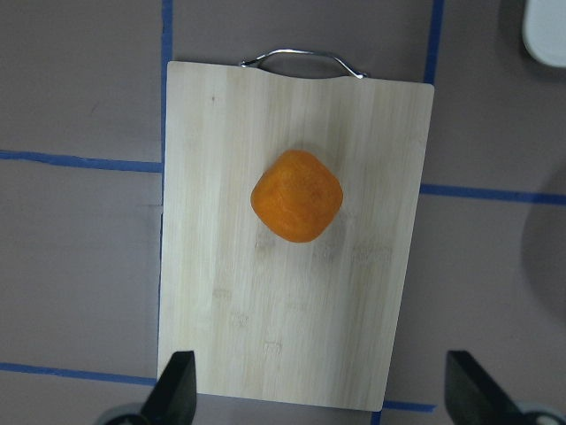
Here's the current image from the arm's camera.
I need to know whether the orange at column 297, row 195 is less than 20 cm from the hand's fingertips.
Yes
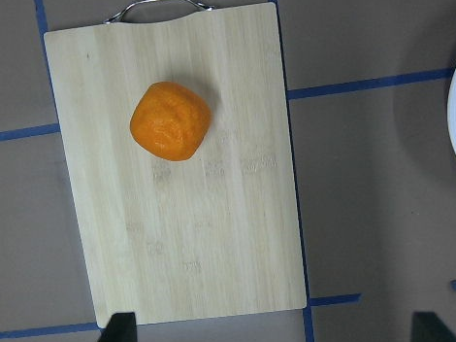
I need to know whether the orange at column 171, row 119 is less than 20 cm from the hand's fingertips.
No
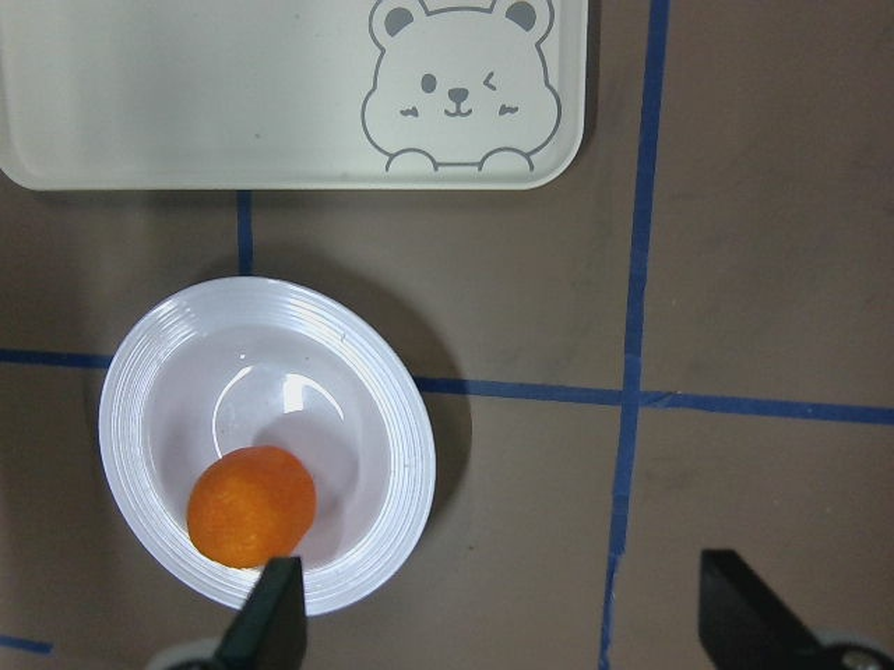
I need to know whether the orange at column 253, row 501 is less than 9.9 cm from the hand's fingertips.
No
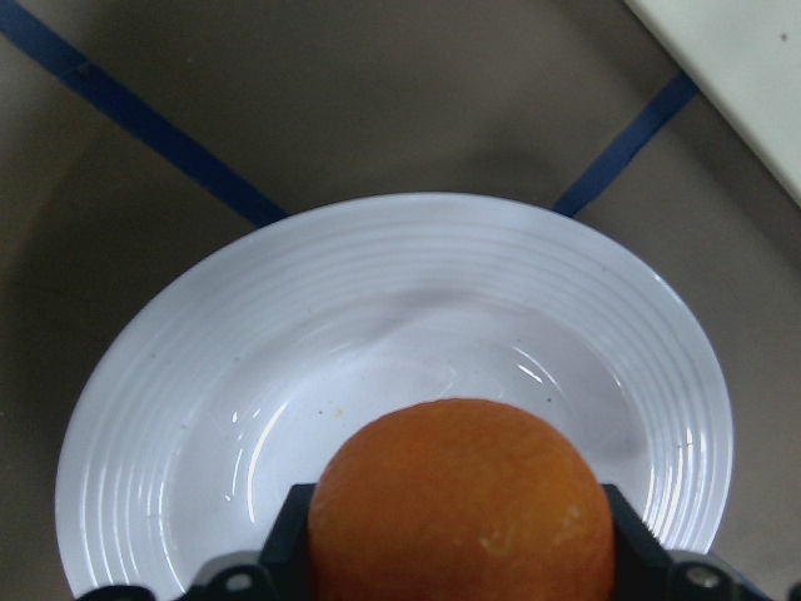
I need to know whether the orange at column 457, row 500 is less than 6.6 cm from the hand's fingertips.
Yes
